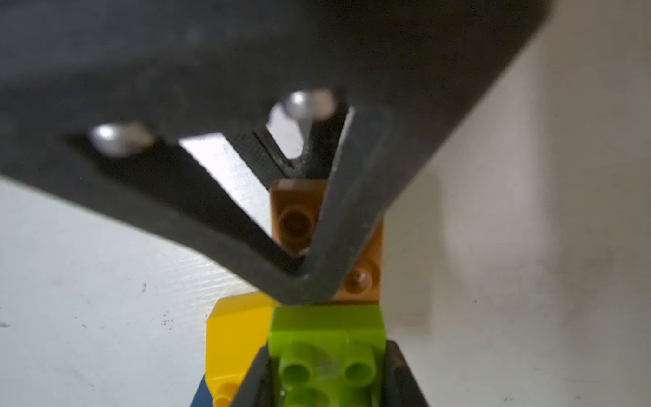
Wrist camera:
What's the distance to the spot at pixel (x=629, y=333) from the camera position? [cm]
Approx. 17.0 cm
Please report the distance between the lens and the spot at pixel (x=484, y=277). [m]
Approx. 0.156 m
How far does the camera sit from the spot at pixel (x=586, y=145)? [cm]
Approx. 13.2 cm
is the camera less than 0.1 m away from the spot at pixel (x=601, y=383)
No
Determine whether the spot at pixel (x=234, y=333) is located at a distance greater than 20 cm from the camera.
No
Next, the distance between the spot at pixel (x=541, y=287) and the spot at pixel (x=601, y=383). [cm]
Approx. 7.5 cm
